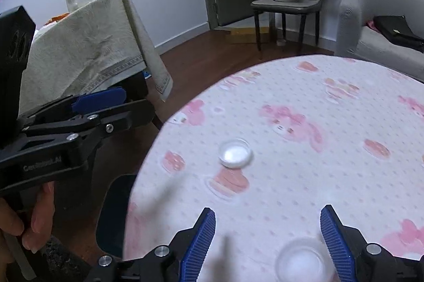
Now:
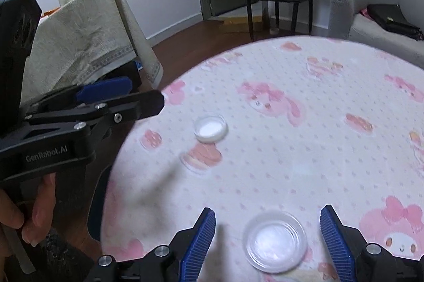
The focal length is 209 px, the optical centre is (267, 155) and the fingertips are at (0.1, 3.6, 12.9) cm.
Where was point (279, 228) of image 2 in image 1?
[308, 254]
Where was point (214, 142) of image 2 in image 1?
[240, 167]
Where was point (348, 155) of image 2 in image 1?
[368, 181]
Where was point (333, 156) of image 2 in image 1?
[354, 182]
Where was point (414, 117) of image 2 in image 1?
out of view
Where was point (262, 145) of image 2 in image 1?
[288, 172]
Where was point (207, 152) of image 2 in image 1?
[233, 178]
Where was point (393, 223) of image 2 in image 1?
[408, 244]
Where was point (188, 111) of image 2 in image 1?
[210, 133]
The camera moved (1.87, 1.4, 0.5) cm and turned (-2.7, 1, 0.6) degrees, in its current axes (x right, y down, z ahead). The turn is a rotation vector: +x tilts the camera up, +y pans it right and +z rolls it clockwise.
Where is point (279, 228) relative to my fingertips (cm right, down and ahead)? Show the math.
Match in image 1: (308, 254)
Lens distortion: too large to triangulate
Estimated depth ≈ 13.3 cm
Right of the camera ≈ 0.8 cm
Down from the camera ≈ 4.9 cm
Offset = (right, down, depth) − fingertips = (0.8, 4.9, 13.3) − (0.1, 3.6, 12.9) = (0.7, 1.3, 0.4) cm
If I closed now, would that point be between the fingertips? maybe
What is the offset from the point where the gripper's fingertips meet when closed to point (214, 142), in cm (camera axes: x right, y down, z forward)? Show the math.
Match in image 1: (240, 167)
Lens distortion: small
Without the rotation = (240, 167) rotated by (2.7, -1, -0.6) degrees = (236, 157)
Disparity in x = 236 − 214 = 22 px
Pixels from centre = 236 − 267 = -31 px
Depth = (focal length × move right − pixels from centre × move ahead) ÷ disparity = (209 × 1.87 − (-31) × 0.5) ÷ 22 = (390.83 − (-15.5)) ÷ 22 = 406.33 ÷ 22 = 18.5 cm
Right of the camera = (x − centre x) × depth ÷ focal length = (214 − 267) × 18.5 ÷ 209 = -4.7 cm
Down from the camera = (y − centre y) × depth ÷ focal length = (142 − 155) × 18.5 ÷ 209 = -1.2 cm
Offset = (right, down, depth) − fingertips = (-4.7, -1.2, 18.5) − (0.1, 3.6, 12.9) = (-4.8, -4.8, 5.6) cm
If I closed now, would that point be between the fingertips? no
